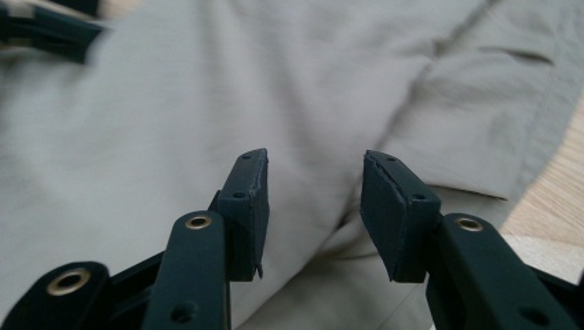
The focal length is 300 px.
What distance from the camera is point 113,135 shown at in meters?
0.184

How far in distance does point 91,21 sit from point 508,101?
29.6 cm

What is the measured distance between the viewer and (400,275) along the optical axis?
3.12 inches

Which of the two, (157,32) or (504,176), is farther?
(157,32)

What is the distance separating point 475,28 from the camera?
0.193 m

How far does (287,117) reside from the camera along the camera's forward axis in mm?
174

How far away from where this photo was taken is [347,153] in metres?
0.157

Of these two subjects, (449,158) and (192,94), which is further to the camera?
(192,94)

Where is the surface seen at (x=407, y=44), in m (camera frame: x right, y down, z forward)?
(0.073, -0.076, 0.189)

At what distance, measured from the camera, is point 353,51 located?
19.3 cm

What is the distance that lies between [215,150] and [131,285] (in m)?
0.114

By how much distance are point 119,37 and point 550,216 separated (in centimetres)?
28.4

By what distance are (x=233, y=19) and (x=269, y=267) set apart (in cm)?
18.1

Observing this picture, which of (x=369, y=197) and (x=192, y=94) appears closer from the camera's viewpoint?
(x=369, y=197)

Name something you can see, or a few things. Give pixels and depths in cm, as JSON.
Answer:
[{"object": "shorts", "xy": [276, 83], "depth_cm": 18.7}]

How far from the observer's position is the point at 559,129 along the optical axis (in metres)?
0.148

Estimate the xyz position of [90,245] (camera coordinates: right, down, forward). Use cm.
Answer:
(-10.1, 4.1, 14.9)

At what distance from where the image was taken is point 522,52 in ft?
0.587
